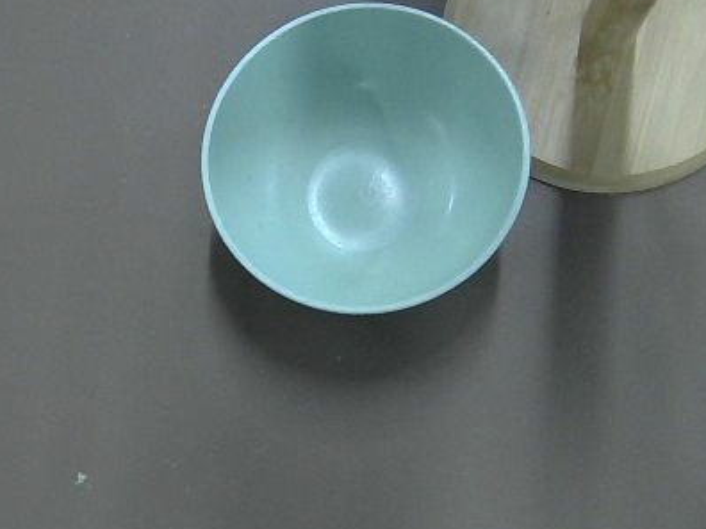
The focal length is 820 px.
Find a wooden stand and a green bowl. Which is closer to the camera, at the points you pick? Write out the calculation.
Wooden stand: at (628, 11), depth ≈ 34.3 cm
Green bowl: at (366, 145), depth ≈ 38.9 cm
Compare the depths: 34.3 < 38.9
Answer: wooden stand
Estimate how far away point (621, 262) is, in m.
0.38
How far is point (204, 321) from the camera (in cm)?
39.7
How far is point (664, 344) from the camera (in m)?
0.37
